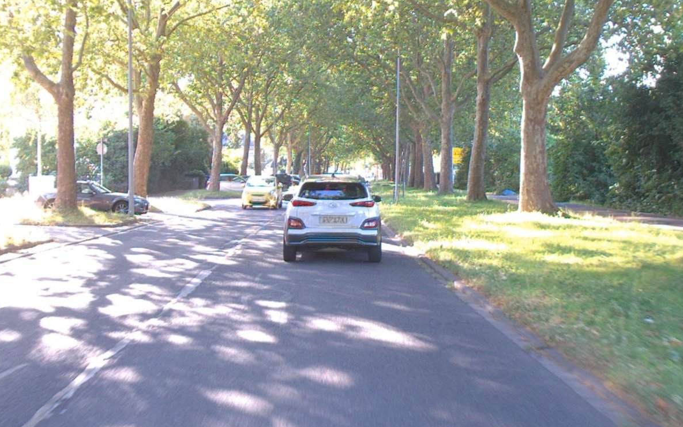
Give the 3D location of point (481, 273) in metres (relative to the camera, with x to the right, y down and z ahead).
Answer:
(2.03, 0.82, 13.53)

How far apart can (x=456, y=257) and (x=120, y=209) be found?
18.7 m

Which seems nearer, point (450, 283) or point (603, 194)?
point (450, 283)

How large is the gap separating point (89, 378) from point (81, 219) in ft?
71.0

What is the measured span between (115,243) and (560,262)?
10.7m

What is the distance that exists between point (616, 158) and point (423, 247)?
22233mm

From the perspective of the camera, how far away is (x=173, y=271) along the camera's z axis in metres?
15.0

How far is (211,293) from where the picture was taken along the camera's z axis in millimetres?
12218

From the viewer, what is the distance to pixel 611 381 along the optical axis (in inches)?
274

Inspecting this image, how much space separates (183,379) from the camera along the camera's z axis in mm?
7029

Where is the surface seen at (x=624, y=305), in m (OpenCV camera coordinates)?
(2.90, 0.90, 9.62)

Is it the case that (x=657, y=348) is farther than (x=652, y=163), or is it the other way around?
(x=652, y=163)

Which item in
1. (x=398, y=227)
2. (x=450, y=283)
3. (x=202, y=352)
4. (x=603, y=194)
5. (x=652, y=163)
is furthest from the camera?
(x=603, y=194)

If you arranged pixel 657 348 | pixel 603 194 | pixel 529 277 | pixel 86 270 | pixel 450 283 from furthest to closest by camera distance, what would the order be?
pixel 603 194, pixel 86 270, pixel 450 283, pixel 529 277, pixel 657 348

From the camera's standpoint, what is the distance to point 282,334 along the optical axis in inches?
356

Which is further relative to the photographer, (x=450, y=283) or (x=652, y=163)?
(x=652, y=163)

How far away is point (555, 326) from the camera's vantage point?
897cm

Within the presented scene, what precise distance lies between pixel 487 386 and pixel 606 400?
86cm

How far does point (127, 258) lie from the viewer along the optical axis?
1741cm

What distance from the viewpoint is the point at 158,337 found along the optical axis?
8.87 meters

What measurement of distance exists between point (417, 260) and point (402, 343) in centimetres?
887

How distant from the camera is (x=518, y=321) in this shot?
389 inches

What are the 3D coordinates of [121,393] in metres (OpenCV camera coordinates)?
(-1.55, 1.20, 6.59)
